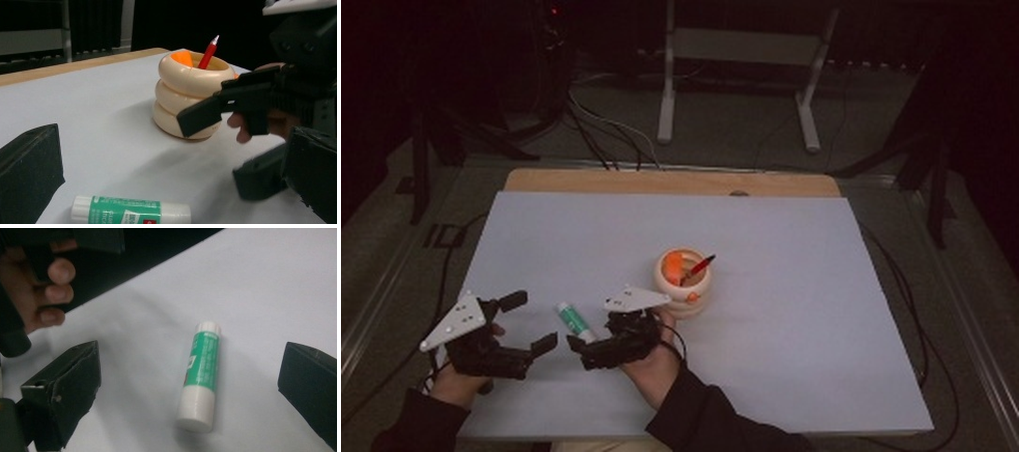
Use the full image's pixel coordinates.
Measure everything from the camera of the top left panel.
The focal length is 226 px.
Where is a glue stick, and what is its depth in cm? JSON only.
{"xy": [131, 215], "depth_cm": 17.8}
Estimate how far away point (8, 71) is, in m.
1.809
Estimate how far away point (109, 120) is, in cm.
33.0
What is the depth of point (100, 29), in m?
2.513
